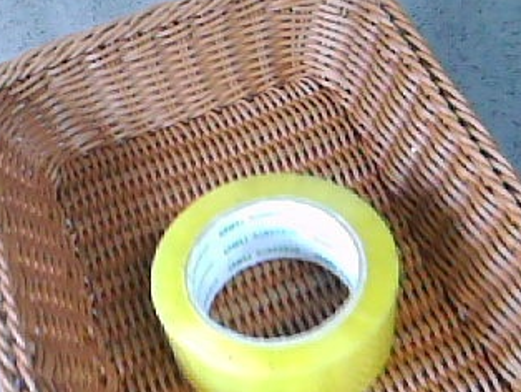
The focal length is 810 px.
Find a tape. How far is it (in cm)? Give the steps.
Pixel: (259, 218)
Edges: (153, 298), (395, 298)
Apparent size = 395 - 153 = 242 px
Physical size ≈ 10.6 cm
Depth = focal length * physical size / apparent size = 810 * 10.6 / 242 = 35.5 cm
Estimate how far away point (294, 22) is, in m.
0.475
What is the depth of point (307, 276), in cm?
41.7
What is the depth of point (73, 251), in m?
0.439
